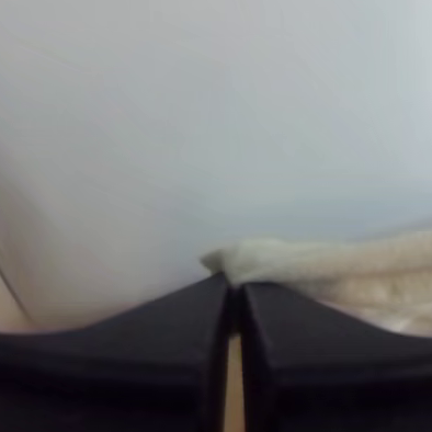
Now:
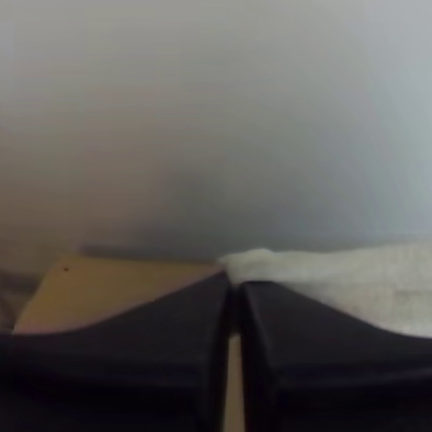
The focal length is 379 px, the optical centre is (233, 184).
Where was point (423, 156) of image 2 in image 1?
[385, 174]
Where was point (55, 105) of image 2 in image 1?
[99, 209]
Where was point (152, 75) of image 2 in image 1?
[170, 172]
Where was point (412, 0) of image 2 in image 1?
[346, 65]
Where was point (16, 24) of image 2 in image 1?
[50, 155]
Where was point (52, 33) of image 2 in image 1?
[82, 157]
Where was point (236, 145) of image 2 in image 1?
[244, 206]
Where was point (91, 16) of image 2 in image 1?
[110, 140]
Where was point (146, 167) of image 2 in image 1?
[181, 237]
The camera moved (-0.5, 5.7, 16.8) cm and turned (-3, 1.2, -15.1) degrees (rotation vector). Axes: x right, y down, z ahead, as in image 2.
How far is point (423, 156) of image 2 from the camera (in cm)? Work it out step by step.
In image 1: (385, 174)
Lens distortion: too large to triangulate
Depth ≈ 47.0 cm
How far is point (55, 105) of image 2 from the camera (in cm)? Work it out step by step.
In image 1: (99, 209)
Lens distortion: too large to triangulate
Depth ≈ 49.1 cm
